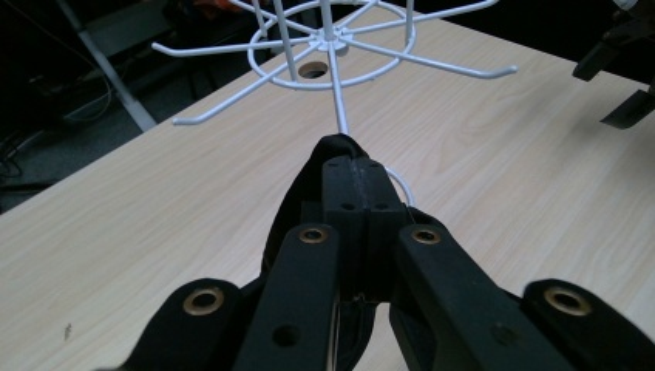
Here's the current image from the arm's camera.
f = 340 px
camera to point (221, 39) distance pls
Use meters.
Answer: 1.258 meters
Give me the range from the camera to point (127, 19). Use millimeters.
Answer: 1432 millimeters
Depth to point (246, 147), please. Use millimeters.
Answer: 447 millimeters
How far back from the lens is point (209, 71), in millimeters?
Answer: 1368 millimeters
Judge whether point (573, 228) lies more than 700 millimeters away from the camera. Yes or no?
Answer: No
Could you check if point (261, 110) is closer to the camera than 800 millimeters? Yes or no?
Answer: Yes
